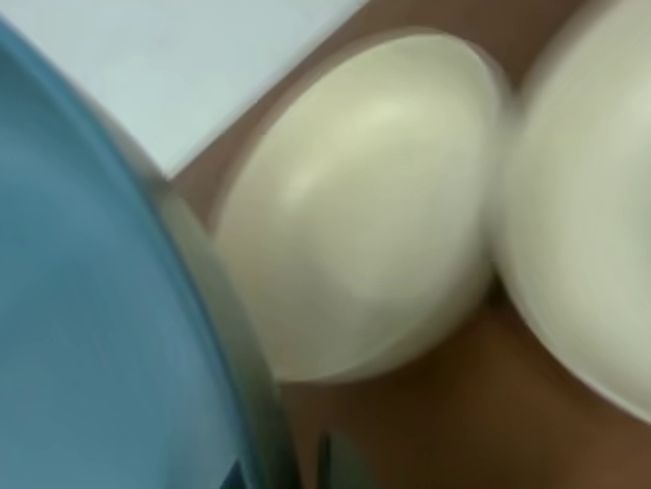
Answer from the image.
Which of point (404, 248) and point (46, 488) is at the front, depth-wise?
point (46, 488)
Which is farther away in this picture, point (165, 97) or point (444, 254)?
point (165, 97)
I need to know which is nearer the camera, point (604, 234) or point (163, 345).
point (163, 345)
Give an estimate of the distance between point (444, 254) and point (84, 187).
24.0 centimeters
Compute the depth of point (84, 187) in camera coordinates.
12.2 centimeters
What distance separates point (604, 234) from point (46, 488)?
22.7 centimeters
